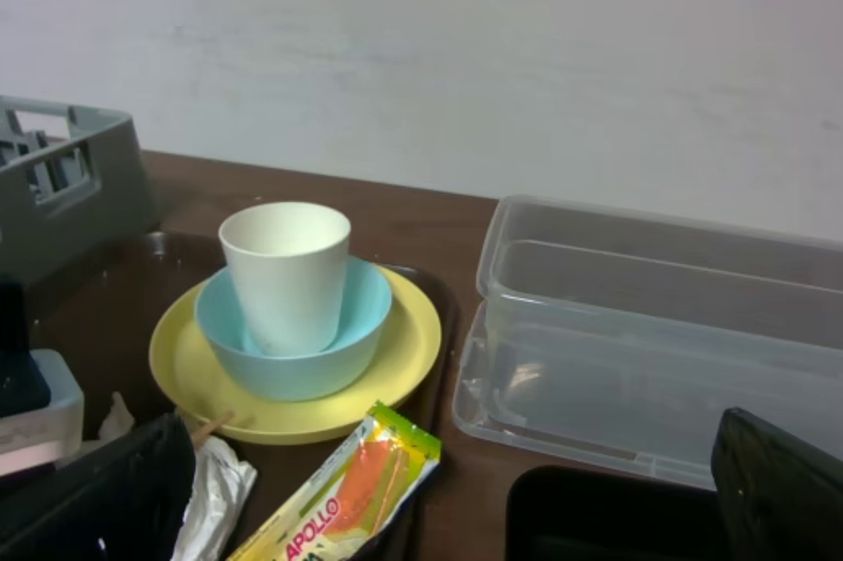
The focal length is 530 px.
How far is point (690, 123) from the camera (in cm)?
53.2
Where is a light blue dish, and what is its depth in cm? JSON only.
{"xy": [310, 375], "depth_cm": 30.2}
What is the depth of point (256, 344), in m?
0.334
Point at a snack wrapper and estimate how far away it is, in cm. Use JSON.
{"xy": [343, 506], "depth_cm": 24.7}
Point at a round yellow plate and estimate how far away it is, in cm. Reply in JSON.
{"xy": [271, 423], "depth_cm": 29.9}
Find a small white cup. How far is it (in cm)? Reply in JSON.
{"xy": [286, 237], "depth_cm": 34.4}
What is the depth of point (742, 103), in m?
0.514
